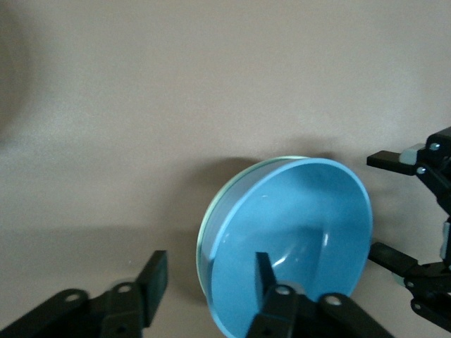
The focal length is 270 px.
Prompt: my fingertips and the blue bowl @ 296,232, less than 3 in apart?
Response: no

